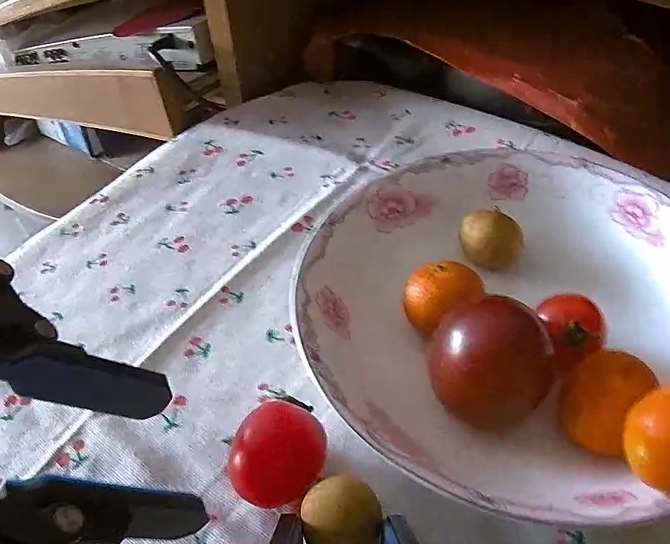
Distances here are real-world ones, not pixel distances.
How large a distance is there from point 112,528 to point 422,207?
0.19m

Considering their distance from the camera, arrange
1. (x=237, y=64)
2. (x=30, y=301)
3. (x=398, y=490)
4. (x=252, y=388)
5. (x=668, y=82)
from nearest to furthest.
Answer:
(x=398, y=490) → (x=252, y=388) → (x=30, y=301) → (x=668, y=82) → (x=237, y=64)

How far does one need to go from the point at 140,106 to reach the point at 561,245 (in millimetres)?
295

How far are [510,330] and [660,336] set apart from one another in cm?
8.8

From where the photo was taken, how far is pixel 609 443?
151mm

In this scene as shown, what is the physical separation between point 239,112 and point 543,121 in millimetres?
200

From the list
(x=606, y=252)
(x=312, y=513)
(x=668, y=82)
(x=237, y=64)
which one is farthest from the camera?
(x=237, y=64)

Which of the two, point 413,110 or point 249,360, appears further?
point 413,110

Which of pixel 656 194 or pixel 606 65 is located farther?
pixel 606 65

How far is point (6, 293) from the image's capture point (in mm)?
151

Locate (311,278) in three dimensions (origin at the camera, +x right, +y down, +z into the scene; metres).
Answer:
(-0.009, 0.002, 0.203)

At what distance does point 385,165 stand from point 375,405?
0.569 feet

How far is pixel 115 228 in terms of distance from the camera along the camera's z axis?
0.963 ft

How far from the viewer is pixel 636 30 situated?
12.33 inches

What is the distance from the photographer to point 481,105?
353 millimetres

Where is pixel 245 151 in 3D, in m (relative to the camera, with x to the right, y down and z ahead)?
(-0.055, -0.077, 0.338)

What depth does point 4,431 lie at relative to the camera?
0.20 meters

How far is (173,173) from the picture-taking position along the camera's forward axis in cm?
32.7

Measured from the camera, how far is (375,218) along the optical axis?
0.24 meters

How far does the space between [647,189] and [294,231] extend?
171 mm

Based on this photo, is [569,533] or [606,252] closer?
[569,533]

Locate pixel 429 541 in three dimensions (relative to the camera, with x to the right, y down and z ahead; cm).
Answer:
(3.0, 8.3, 15.5)

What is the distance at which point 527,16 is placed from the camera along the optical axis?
1.110 ft
